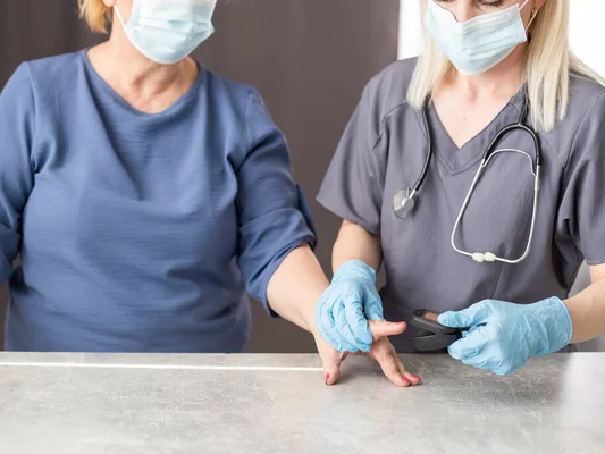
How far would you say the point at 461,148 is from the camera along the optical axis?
60.2 inches

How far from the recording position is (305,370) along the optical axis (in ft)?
4.19

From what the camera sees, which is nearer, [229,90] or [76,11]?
[229,90]

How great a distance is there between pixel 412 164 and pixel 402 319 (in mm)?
290

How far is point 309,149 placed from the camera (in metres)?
2.55

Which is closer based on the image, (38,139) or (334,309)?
(334,309)

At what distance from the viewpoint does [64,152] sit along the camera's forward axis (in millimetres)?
1518

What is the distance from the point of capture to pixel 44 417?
1.06 m

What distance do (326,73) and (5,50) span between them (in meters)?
0.92

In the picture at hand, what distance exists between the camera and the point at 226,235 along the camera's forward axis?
5.15 ft

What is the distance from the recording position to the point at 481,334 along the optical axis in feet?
3.94

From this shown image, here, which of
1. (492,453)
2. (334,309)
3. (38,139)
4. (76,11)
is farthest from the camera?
(76,11)

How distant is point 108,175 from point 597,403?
893 millimetres

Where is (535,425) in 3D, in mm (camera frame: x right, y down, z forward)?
(302, 257, 1096)

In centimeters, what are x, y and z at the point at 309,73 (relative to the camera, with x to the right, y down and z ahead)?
(2, -46, 251)

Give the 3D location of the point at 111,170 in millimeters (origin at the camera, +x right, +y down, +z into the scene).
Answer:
(-342, -101, 1502)

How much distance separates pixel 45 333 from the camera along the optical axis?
1566 millimetres

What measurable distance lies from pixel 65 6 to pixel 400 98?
1.22 m

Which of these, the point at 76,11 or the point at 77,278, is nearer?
the point at 77,278

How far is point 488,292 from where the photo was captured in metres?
1.50

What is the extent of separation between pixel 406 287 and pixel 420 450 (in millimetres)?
573

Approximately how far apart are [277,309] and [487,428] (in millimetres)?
565

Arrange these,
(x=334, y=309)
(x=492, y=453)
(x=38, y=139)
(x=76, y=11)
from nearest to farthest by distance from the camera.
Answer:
(x=492, y=453) → (x=334, y=309) → (x=38, y=139) → (x=76, y=11)
